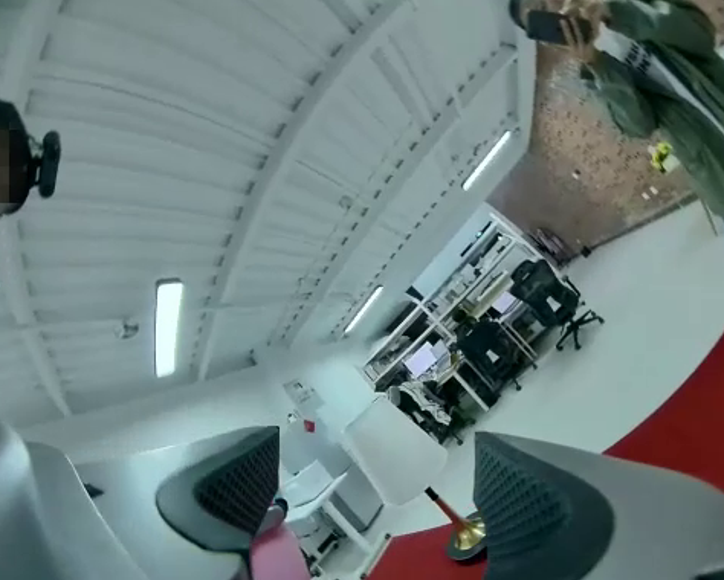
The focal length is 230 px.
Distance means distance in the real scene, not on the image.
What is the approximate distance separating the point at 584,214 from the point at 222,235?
516.5cm

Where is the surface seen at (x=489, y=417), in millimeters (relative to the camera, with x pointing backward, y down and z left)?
(-2019, 1346, -1363)

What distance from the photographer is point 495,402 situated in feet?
7.268

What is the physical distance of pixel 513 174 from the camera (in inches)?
155.24

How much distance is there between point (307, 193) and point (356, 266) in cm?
156.5

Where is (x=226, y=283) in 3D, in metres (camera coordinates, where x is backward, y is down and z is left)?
(-1.855, -0.078, 1.157)

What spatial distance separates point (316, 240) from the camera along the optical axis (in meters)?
2.531

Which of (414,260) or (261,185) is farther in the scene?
(414,260)

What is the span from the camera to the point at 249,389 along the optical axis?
2630mm

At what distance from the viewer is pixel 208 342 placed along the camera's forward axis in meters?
2.110

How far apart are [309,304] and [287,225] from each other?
1.345 m

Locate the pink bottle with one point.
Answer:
(277, 576)

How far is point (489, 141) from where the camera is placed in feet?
9.913

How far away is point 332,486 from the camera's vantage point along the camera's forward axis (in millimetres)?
1439

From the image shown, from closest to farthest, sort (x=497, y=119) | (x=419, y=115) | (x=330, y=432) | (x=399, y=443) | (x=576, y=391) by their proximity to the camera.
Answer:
(x=399, y=443) → (x=576, y=391) → (x=419, y=115) → (x=330, y=432) → (x=497, y=119)

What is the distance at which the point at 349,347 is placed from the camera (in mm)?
4453

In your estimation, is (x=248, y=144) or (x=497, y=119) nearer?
(x=248, y=144)

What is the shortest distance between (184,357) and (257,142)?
2299 millimetres
